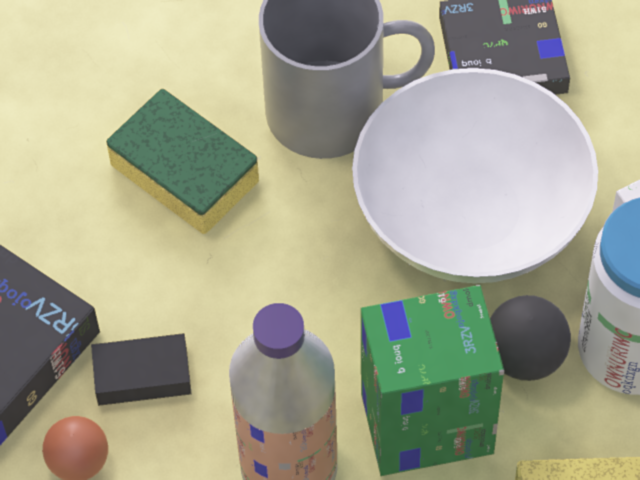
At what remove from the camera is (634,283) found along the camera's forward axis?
4.349 ft

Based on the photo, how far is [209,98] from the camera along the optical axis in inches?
61.88

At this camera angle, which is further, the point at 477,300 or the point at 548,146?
the point at 548,146

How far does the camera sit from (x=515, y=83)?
1.51 metres

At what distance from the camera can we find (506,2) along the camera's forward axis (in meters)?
1.58

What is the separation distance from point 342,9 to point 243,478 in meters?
0.34

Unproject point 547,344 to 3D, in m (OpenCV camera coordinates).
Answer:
(0.148, 0.068, 1.411)

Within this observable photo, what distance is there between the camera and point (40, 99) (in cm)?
157.4

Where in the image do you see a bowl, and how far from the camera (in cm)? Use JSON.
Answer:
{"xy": [475, 175], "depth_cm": 153.0}

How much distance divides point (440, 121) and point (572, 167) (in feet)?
0.33

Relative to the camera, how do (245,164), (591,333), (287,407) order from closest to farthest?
(287,407) → (591,333) → (245,164)

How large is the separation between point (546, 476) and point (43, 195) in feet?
1.36

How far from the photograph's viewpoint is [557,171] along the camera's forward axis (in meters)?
1.51

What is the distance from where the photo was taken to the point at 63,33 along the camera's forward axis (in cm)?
160.3

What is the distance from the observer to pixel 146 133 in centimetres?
151.9

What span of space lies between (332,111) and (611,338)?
0.26 metres

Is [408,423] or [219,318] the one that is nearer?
[408,423]

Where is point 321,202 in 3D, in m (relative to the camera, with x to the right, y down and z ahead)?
(0.001, -0.026, 1.526)
